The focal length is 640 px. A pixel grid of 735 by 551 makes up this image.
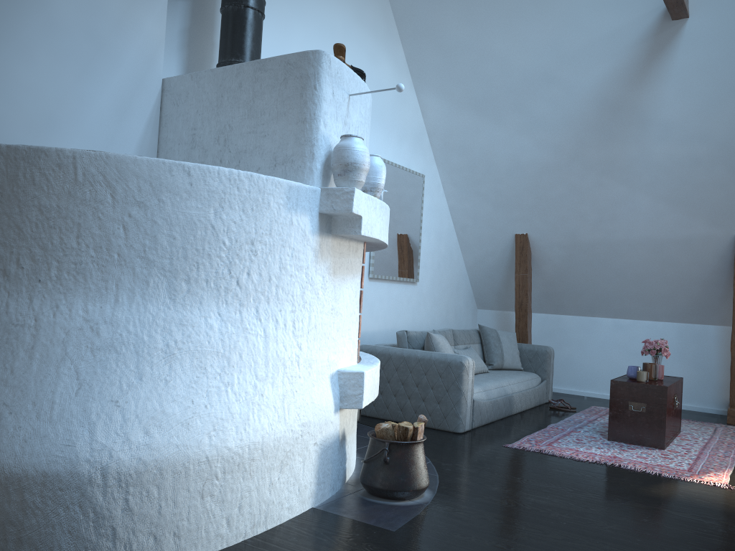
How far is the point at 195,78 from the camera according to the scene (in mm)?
3725

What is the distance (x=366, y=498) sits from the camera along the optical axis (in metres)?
3.34

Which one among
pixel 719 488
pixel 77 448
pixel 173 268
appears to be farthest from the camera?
pixel 719 488

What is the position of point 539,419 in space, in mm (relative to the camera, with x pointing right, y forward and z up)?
(1596, 5910, -1336)

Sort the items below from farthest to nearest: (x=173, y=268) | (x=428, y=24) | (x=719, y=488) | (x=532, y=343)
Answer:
(x=532, y=343)
(x=428, y=24)
(x=719, y=488)
(x=173, y=268)

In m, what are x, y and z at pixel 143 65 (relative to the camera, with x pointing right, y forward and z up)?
(-1.32, 3.76, 1.24)

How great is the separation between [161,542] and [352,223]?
5.60 feet

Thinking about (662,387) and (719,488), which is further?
(662,387)

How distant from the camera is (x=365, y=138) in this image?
3.83 m

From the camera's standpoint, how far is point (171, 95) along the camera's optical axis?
3.83 meters

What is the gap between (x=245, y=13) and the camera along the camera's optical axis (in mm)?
4045

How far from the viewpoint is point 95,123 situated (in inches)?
138

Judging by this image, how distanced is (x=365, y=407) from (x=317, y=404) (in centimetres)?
241

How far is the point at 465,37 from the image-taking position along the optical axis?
245 inches

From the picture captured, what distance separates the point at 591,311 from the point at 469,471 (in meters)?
4.23

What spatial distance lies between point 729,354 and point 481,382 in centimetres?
307

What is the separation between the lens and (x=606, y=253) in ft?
22.9

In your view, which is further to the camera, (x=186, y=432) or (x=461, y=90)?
(x=461, y=90)

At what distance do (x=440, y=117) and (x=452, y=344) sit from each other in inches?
97.4

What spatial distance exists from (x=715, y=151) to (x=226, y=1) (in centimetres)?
446

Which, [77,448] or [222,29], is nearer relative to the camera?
[77,448]

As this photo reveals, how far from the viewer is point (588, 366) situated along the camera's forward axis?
7628 millimetres

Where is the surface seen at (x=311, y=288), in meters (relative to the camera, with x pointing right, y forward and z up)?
(-0.28, 3.20, -0.06)
